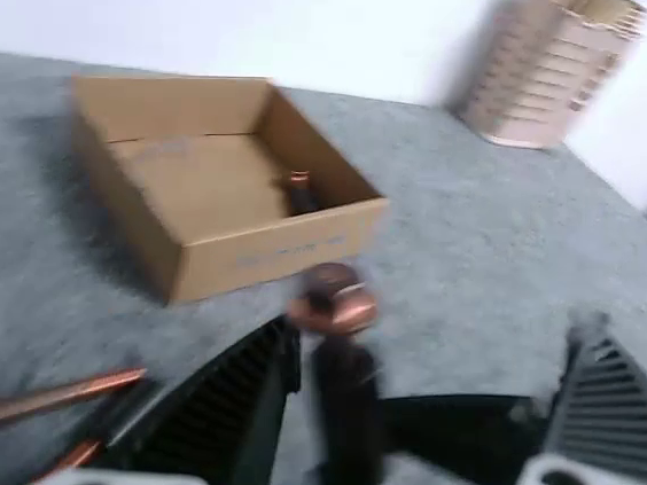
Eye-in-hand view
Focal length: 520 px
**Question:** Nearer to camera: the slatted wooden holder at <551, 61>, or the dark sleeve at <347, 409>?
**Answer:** The dark sleeve.

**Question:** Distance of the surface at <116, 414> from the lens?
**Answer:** 21.4cm.

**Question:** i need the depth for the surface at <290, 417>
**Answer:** 25.0cm.

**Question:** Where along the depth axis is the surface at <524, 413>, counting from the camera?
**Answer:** 13.8cm.

